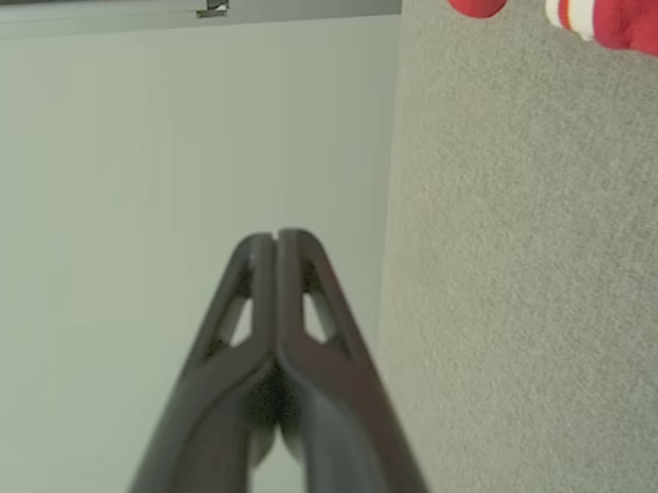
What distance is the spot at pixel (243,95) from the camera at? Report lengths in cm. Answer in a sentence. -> It's 69.2 centimeters away.
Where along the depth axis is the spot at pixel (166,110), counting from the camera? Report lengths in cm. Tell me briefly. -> About 67.9 centimeters.
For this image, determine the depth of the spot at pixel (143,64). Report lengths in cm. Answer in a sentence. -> The spot at pixel (143,64) sits about 64.9 centimeters away.
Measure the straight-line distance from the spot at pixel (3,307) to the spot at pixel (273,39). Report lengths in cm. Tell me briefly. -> About 41.4 centimeters, straight-line.
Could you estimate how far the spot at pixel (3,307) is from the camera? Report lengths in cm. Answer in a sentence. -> It's 75.9 centimeters away.
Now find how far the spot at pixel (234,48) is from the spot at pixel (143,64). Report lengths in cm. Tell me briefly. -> Looks like 8.9 centimeters.
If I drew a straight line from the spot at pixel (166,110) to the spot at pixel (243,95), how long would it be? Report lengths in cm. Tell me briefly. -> Approximately 7.7 centimeters.
